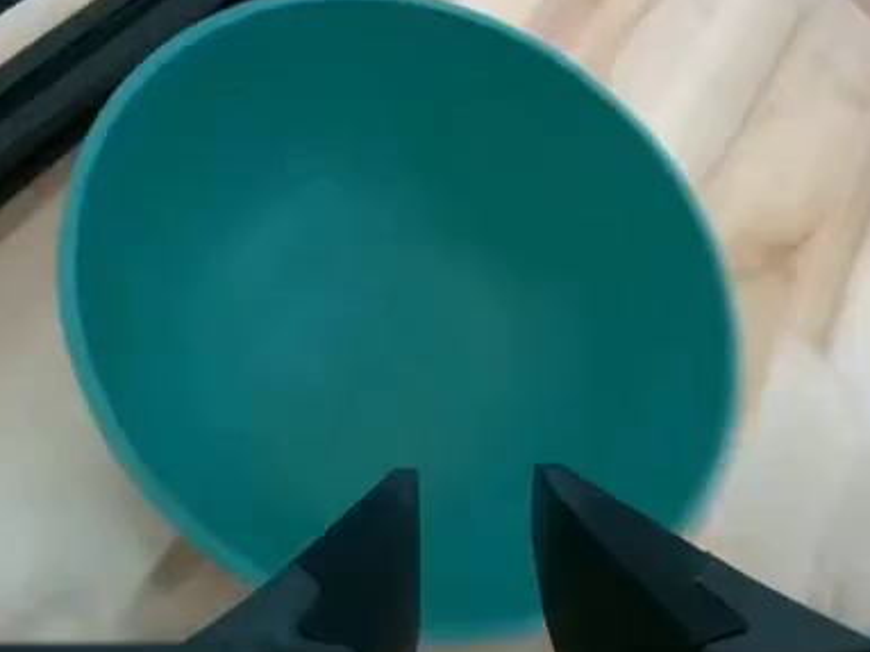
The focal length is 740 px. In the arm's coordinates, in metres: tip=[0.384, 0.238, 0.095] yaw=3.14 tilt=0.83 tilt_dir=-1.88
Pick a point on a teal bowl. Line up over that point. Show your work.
Teal bowl: pixel (394, 280)
Spot straight below the gripper: (331, 591)
Offset right in the image ≈ 0.012 m
Offset up in the image ≈ 0.088 m
Image right, in the arm's axes = (cos(yaw), sin(yaw)) = (cos(3.14), sin(3.14)) = (-1.000, 0.002)
Image up, in the arm's axes = (-sin(yaw), cos(yaw)) = (-0.002, -1.000)
Move = offset right × image right + offset up × image up = 0.012 × (-1.000, 0.002) + 0.088 × (-0.002, -1.000) = (-0.012, -0.088) m
New position = tip + move = (0.384, 0.238) + (-0.012, -0.088) = (0.372, 0.150) m
Length of the move = √((-0.012)² + (-0.088)²) = 0.089 m
Lined up before moving (within 0.02 m)? 0.089 ≥ 0.02, so no
